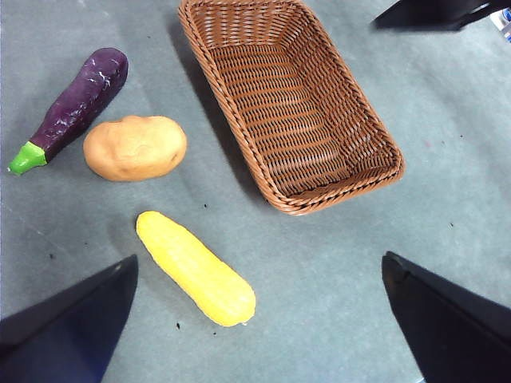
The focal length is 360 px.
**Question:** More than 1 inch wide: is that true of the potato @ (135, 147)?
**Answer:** Yes.

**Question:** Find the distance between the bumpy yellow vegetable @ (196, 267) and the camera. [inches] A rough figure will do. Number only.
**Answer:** 12

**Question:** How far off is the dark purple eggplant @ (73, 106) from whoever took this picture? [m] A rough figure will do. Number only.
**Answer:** 0.35

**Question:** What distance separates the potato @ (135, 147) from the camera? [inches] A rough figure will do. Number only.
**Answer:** 13

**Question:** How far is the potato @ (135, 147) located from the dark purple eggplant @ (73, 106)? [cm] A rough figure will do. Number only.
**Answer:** 8

